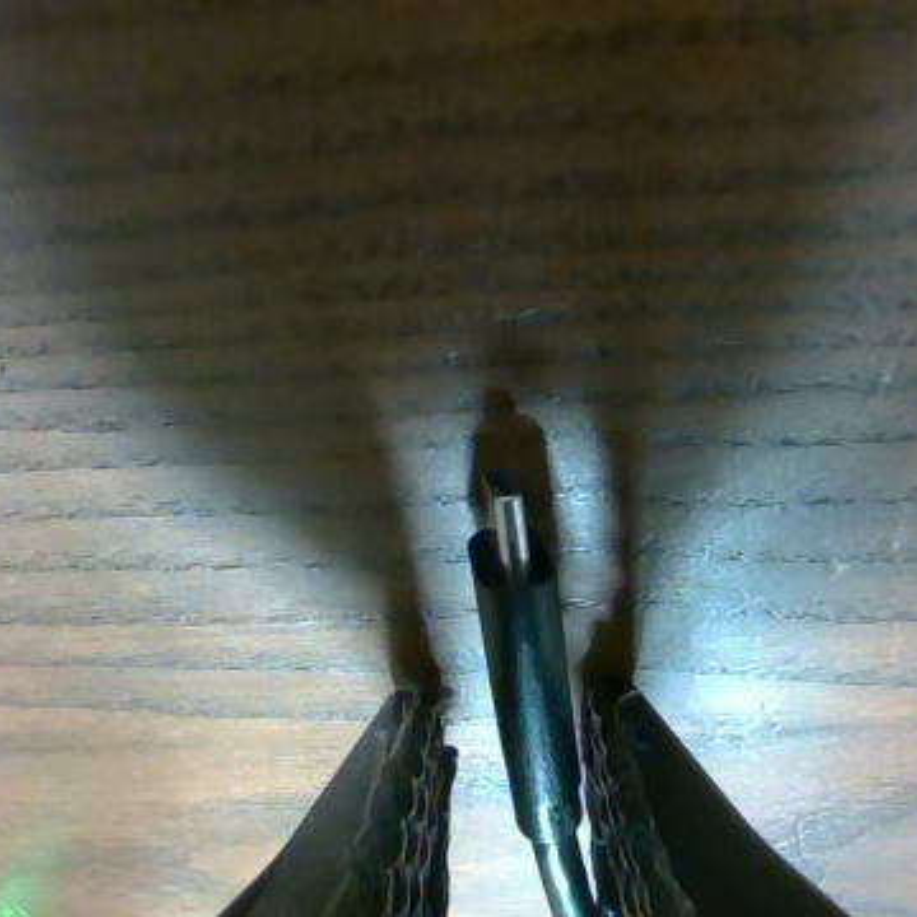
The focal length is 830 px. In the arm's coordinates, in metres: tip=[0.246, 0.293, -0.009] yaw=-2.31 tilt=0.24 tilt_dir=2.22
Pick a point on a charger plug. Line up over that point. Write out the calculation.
Charger plug: at (520, 612)
Where the gripper would land: (490, 758)
Gap right in the image ≈ 0.003 m
Gap up in the image ≈ 0.025 m
Image right, in the arm's axes = (cos(yaw), sin(yaw)) = (cos(-2.31), sin(-2.31)) = (-0.674, -0.739)
Image up, in the arm's axes = (-sin(yaw), cos(yaw)) = (0.739, -0.674)
Move = gap right × image right + gap up × image up = 0.003 × (-0.674, -0.739) + 0.025 × (0.739, -0.674) = (0.016, -0.019) m
New position = tip + move = (0.246, 0.293) + (0.016, -0.019) = (0.262, 0.274) m
Length of the move = √(0.016² + (-0.019)²) = 0.025 m
Lined up to begin with (within 0.02 m)? 0.025 ≥ 0.02, so no
